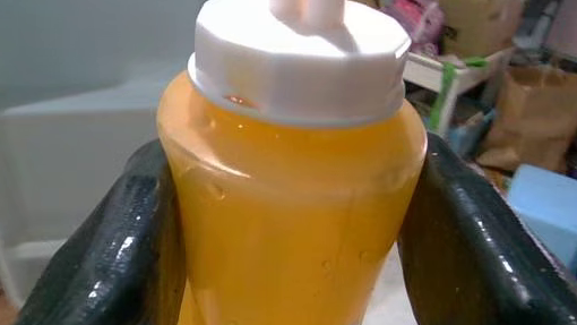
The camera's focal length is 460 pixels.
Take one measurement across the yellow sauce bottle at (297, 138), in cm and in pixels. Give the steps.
Actual size ≈ 4.4 cm
Endpoints: (161, 143), (425, 135)
Size in the image = √((425 − 161)² + (143 − 135)²) = 264 px
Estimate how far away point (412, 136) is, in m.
0.076
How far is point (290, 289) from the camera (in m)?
0.077
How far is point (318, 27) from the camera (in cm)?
6.7
